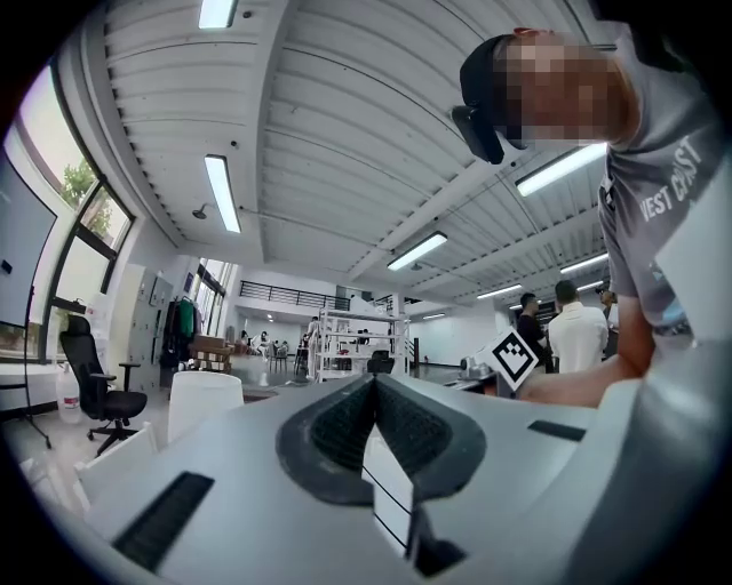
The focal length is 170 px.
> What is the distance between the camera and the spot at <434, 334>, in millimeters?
About 5942 millimeters.
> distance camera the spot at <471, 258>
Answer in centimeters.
About 314.0 centimeters.
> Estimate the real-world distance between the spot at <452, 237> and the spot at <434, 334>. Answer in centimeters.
About 430.9 centimeters.
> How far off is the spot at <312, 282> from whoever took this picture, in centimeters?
About 582.9 centimeters.
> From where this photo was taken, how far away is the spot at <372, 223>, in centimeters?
About 239.3 centimeters.
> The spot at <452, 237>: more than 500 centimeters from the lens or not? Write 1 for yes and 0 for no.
0
